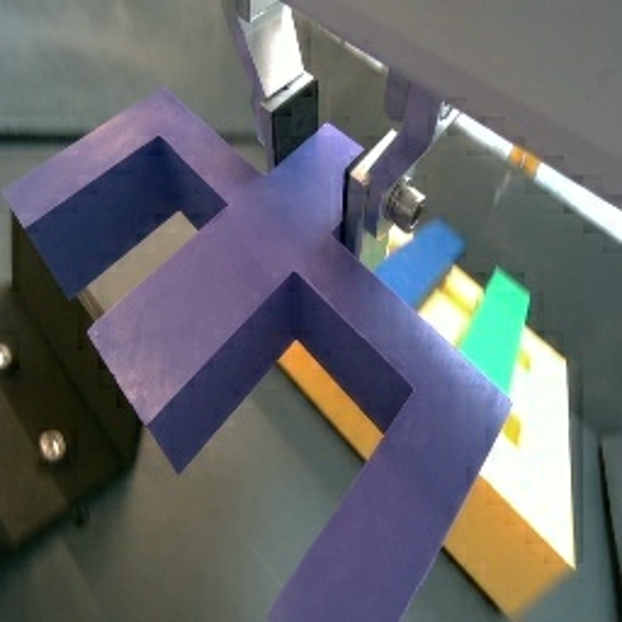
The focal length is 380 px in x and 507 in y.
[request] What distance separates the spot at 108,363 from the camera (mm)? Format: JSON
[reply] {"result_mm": 99}
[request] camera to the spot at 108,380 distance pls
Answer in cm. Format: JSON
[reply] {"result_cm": 18.4}
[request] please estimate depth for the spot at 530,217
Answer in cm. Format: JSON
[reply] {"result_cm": 44.5}
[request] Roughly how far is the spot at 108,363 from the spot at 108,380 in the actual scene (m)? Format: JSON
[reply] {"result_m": 0.097}
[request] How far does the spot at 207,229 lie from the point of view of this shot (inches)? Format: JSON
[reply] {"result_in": 4.7}
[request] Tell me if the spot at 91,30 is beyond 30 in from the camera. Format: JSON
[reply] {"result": false}
